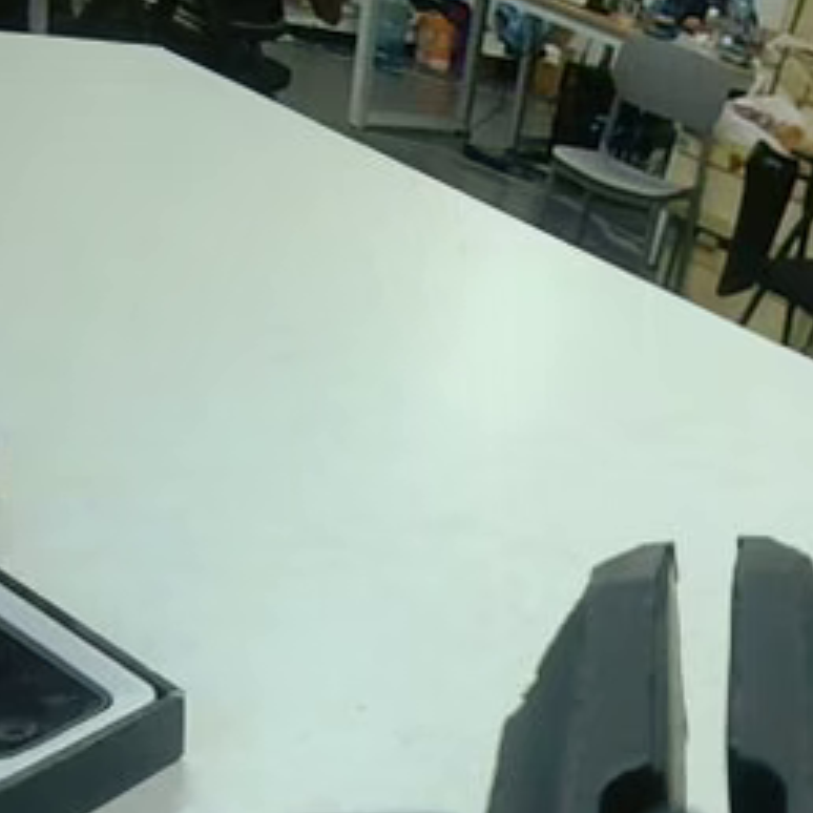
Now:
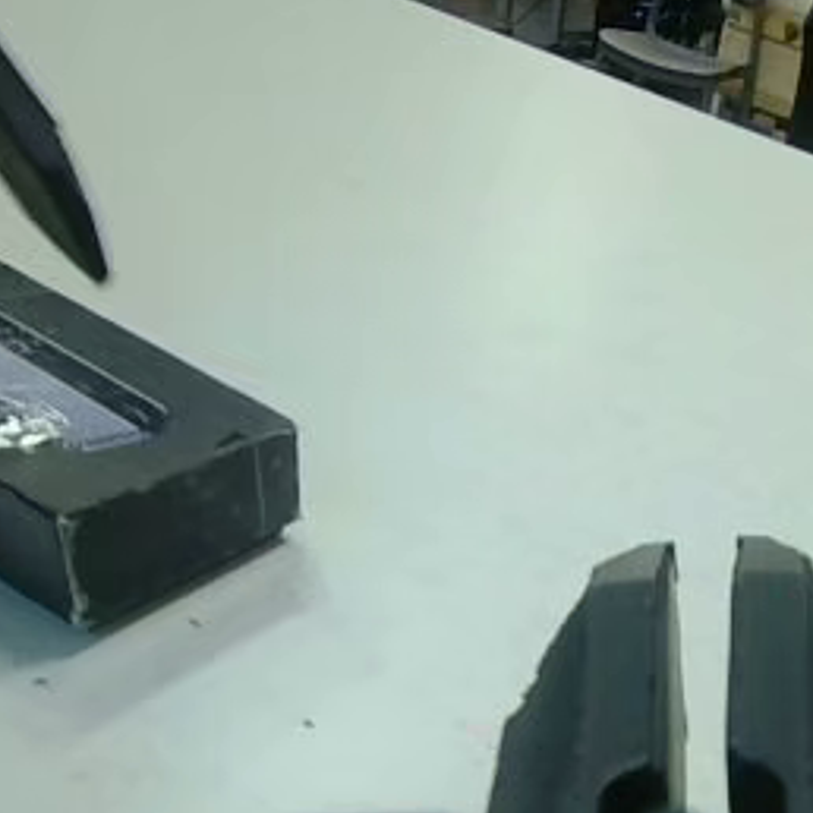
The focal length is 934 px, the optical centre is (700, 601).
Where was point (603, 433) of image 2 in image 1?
[506, 633]
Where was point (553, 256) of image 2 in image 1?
[476, 435]
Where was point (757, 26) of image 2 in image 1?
[704, 154]
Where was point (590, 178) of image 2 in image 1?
[521, 347]
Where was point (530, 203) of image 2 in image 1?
[460, 375]
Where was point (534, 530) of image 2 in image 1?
[429, 743]
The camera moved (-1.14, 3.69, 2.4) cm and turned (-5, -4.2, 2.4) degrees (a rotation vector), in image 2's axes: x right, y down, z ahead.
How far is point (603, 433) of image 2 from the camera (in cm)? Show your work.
Same point in image 1: (506, 633)
Lens distortion: small
Without the rotation = (506, 633) rotated by (5, 4.2, -2.4) degrees = (576, 558)
Disparity in y = 558 - 433 = 125 px
Pixels from centre = 558 - 601 = -43 px
Depth = (focal length · move down - pixels from centre · move ahead) / disparity = (934 · 3.69 - (-43) · 2.4) / 125 = (3446.46 - (-103.2)) / 125 = 3549.66 / 125 = 28.4 cm
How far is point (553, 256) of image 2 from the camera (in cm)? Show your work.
Same point in image 1: (476, 435)
Lens distortion: small
Without the rotation = (476, 435) rotated by (5, 4.2, -2.4) degrees = (535, 361)
Disparity in y = 361 - 256 = 105 px
Pixels from centre = 361 - 601 = -240 px
Depth = (focal length · move down - pixels from centre · move ahead) / disparity = (934 · 3.69 - (-240) · 2.4) / 105 = (3446.46 - (-576)) / 105 = 4022.46 / 105 = 38.3 cm
